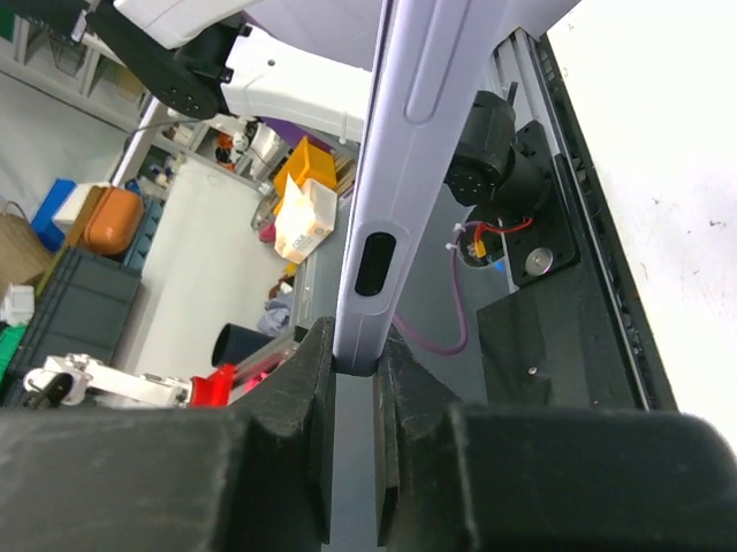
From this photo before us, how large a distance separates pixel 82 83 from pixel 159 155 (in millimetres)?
549

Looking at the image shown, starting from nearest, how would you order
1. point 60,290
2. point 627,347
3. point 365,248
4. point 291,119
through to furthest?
point 365,248
point 627,347
point 291,119
point 60,290

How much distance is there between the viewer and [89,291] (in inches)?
81.29

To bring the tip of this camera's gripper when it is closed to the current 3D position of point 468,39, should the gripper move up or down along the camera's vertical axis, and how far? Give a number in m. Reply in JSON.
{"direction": "up", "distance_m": 0.047}

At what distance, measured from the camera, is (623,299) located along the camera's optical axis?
368mm

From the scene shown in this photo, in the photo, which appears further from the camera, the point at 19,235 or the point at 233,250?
the point at 233,250

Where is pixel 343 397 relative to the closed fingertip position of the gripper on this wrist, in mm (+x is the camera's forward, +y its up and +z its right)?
(492, -155, -29)

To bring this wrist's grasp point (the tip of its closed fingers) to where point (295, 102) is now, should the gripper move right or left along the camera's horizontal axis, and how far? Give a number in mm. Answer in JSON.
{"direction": "left", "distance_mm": 59}

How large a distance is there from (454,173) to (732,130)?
0.21 meters

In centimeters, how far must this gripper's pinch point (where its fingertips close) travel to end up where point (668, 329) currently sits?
29.0

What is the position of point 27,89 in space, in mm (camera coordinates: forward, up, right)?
(2528, 1047, -1912)

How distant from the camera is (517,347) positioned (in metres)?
0.43

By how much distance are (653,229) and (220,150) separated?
290.4cm

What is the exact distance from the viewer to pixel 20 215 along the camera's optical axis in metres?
2.25

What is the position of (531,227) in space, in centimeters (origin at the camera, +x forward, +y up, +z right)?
(46.5, 4.9, 17.0)

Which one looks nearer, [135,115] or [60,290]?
[60,290]

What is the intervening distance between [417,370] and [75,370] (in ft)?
3.11

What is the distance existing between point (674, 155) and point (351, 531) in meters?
0.51

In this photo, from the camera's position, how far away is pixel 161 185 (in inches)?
108.47

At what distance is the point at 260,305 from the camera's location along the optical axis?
270.9 cm

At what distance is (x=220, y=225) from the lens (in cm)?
277.7

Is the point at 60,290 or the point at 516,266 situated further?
the point at 60,290

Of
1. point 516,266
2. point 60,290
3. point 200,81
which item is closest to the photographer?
point 200,81

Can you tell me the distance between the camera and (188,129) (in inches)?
107.88

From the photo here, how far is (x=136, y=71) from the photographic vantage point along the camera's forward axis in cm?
38.2

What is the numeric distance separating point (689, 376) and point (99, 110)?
10.171ft

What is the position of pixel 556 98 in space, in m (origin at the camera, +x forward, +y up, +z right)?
(0.516, 0.202, 0.219)
